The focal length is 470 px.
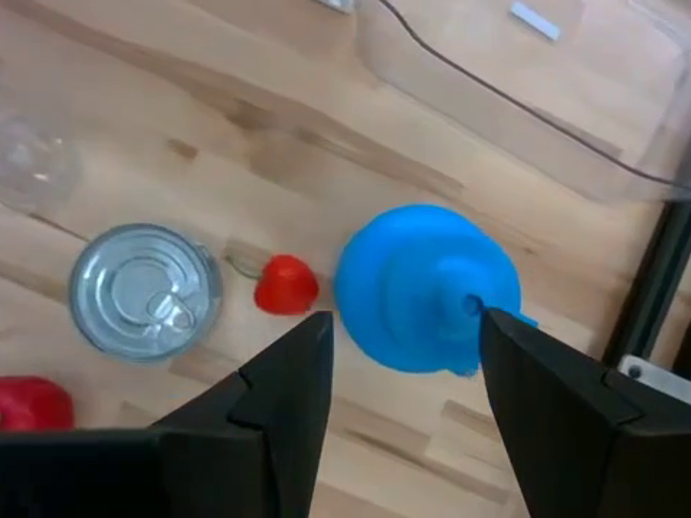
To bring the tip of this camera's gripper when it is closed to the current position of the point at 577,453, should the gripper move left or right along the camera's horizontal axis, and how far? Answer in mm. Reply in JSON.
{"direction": "right", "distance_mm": 17}

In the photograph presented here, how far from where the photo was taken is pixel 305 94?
32.7 cm

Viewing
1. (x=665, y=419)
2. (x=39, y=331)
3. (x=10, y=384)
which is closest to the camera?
(x=665, y=419)

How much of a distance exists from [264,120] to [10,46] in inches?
6.77

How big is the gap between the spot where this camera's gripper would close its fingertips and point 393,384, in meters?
0.231

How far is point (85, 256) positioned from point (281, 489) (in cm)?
27.0

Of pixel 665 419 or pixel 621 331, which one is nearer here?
pixel 665 419

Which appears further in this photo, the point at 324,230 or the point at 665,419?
the point at 324,230

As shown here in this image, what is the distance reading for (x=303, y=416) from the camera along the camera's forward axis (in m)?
0.076

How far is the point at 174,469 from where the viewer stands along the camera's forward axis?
0.037 m

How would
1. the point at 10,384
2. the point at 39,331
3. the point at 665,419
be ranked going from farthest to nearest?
the point at 39,331, the point at 10,384, the point at 665,419

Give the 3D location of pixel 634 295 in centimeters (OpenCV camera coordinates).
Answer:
(21.3, 2.7, 33.3)

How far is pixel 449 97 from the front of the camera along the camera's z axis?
1.080 ft

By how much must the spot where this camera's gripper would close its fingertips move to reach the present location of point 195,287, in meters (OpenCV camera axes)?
(-0.109, -0.001, 0.185)

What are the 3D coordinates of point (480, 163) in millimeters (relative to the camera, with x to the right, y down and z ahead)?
(97, -69, 331)

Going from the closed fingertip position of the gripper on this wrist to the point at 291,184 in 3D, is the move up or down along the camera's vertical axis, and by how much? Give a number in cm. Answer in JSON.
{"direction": "up", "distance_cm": 6.9}

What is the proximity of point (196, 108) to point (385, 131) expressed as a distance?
130mm

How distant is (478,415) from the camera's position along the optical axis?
0.330m

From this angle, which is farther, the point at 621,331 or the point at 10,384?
the point at 621,331

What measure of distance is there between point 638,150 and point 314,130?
0.240m

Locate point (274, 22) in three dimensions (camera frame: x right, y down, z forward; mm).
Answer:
(-49, -164, 326)

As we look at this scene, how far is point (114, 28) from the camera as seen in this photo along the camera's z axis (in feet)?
1.058

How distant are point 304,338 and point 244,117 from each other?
0.269 meters

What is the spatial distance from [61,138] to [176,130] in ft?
0.247

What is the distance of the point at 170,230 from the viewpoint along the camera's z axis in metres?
0.293

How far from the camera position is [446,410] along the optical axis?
329 mm

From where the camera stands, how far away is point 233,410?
0.207ft
